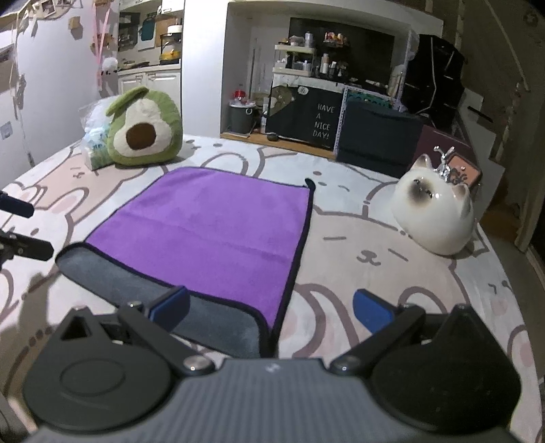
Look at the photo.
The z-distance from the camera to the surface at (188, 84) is 1.9 m.
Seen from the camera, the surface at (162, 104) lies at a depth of 0.5 m.
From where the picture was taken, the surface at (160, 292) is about 0.2 m away.
